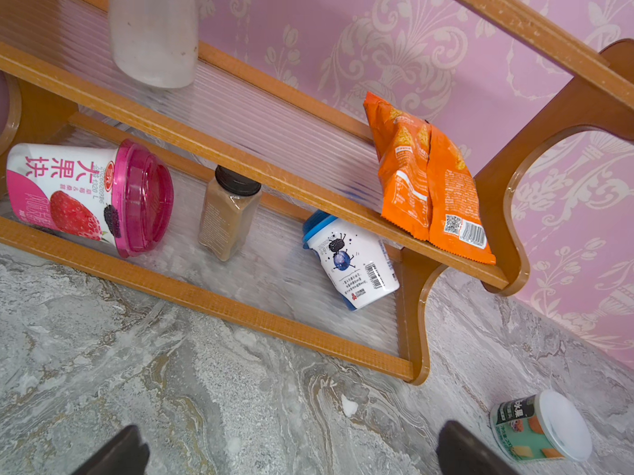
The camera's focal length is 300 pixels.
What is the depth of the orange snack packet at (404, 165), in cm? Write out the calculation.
Actual span ~ 11.3 cm
Endpoints: (396, 109), (416, 238)
Span in pixels = sqrt((416 - 396)**2 + (238 - 109)**2) = 131 px
Distance = focal length * actual span / span in pixels = 300 * 11.3 / 131 = 25.9 cm
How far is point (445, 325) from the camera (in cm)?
45.0
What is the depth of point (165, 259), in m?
0.325
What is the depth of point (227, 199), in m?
0.279
